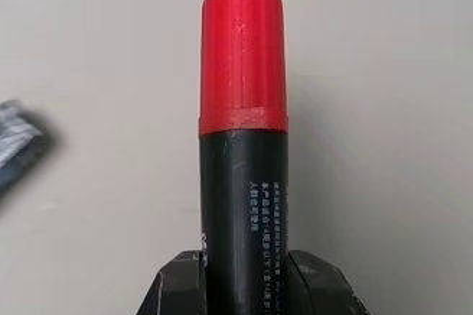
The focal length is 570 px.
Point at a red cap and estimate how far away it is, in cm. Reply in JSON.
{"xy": [244, 97], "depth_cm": 10.7}
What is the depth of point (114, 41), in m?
0.179
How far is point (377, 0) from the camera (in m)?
0.187
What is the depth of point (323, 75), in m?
0.184
